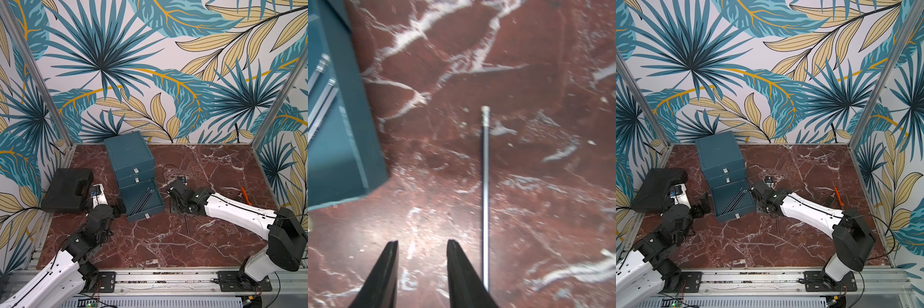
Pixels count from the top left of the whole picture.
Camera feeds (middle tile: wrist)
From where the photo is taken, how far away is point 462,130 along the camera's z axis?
191mm

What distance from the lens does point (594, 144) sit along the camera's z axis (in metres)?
0.20

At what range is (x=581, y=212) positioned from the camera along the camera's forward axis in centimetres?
20.4

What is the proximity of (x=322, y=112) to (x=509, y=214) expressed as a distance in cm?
23.3

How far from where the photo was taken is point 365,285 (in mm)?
59

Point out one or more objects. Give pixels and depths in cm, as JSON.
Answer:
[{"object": "open bottom drawer", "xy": [366, 133], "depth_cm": 14.6}, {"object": "marble table", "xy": [579, 79], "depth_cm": 20.2}]

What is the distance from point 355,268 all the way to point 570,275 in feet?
0.75

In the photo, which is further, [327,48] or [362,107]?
[362,107]

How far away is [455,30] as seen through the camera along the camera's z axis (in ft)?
0.62

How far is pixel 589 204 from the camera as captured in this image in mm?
205

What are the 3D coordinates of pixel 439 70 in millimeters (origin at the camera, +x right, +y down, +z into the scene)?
(-25, -85, 187)

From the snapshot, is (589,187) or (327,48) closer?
(327,48)

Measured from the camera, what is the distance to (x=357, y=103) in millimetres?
143

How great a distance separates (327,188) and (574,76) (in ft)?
0.94

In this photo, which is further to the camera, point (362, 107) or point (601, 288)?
point (601, 288)

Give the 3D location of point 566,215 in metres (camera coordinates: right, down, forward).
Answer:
(0.100, 0.057, 0.203)

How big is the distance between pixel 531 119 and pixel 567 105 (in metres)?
0.04

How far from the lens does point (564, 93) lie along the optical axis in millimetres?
201
